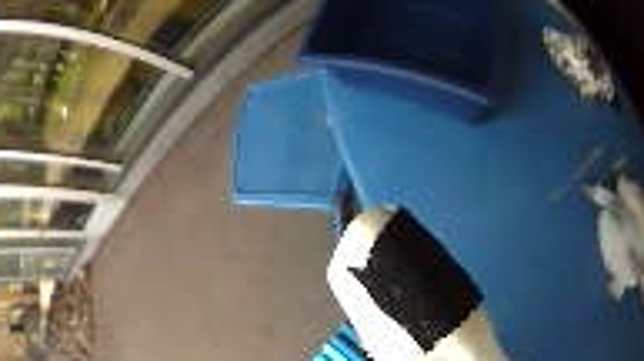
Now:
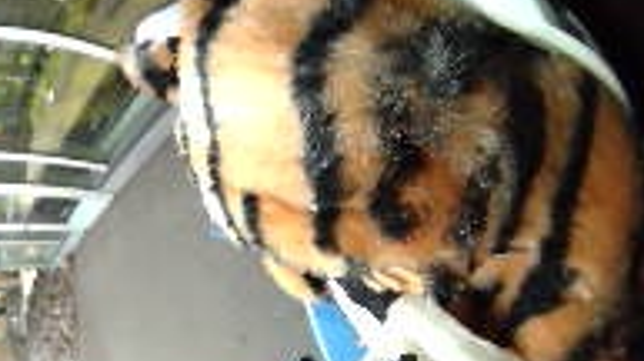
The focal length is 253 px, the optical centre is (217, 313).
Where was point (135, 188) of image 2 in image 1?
[149, 190]
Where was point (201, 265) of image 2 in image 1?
[223, 257]
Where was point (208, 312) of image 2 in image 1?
[231, 306]
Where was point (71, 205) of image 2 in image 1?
[87, 210]
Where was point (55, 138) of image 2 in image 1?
[72, 138]
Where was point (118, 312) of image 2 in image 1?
[136, 317]
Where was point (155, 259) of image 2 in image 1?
[173, 257]
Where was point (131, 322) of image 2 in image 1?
[150, 326]
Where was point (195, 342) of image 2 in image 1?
[217, 341]
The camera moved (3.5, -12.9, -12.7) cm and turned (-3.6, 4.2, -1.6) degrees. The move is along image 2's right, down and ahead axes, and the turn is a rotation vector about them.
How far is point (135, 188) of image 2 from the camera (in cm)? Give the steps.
In image 1: (149, 190)
Lens distortion: too large to triangulate
Depth by eye ~ 213.1 cm
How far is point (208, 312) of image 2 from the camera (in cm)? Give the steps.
In image 1: (231, 306)
Lens distortion: small
Without the rotation = (231, 306) rotated by (3.6, -4.2, 1.6) degrees = (213, 290)
Disparity in y = 290 - 312 = -22 px
Pixels from centre = 290 - 313 = -23 px
Depth = (focal length * move down - pixels from centre * move ahead) / disparity = (253 * (-12.9) - (-23) * (-12.7)) / (-22) = (-3263.7 - 292.1) / (-22) = -3555.8 / (-22) = 161.6 cm
